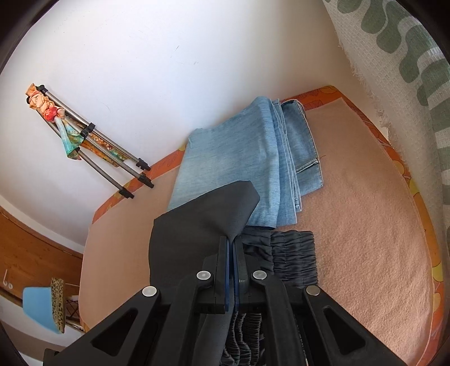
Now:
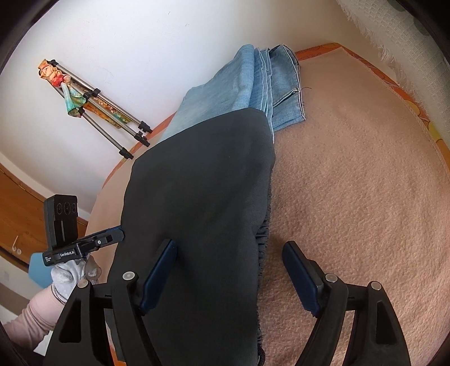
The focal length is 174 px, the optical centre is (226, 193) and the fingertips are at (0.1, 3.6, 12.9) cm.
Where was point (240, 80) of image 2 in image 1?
[267, 145]
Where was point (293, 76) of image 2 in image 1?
[309, 141]
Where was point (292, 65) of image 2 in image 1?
[307, 127]
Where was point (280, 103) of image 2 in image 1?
[303, 171]
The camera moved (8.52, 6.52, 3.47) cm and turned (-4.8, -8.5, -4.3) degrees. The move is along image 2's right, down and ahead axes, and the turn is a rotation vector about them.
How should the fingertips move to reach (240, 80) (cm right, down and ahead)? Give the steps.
Same point in image 1: (267, 145)
Lens distortion: large, but it mostly cancels out here
With the camera's turn undone = (267, 145) rotated by (4.8, 8.5, 4.3) degrees = (301, 131)
Shift in x = 301 - 240 = 61 px
Pixels from centre = 301 - 226 = 75 px
Depth = (focal length * move right - pixels from centre * move ahead) / shift = (174 * 8.52 - 75 * 3.47) / 61 = (1482.48 - 260.25) / 61 = 1222.23 / 61 = 20.0 cm
Right of the camera ~ 2.0 cm
Down from the camera ~ -15.3 cm
Offset = (right, down, depth) - fingertips = (2.0, -15.3, 20.0) - (0.1, 3.6, 12.9) = (1.9, -18.9, 7.1) cm
Would the fingertips close on that exact spot? no
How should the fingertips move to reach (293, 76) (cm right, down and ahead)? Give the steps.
Same point in image 1: (309, 141)
Lens distortion: large, but it mostly cancels out here
With the camera's turn undone = (309, 141) rotated by (4.8, 8.5, 4.3) degrees = (351, 127)
Shift in x = 351 - 293 = 58 px
Pixels from centre = 351 - 226 = 125 px
Depth = (focal length * move right - pixels from centre * move ahead) / shift = (174 * 8.52 - 125 * 3.47) / 58 = (1482.48 - 433.75) / 58 = 1048.73 / 58 = 18.1 cm
Right of the camera ~ 9.0 cm
Down from the camera ~ -15.7 cm
Offset = (right, down, depth) - fingertips = (9.0, -15.7, 18.1) - (0.1, 3.6, 12.9) = (8.9, -19.3, 5.2) cm
Would the fingertips close on that exact spot? no
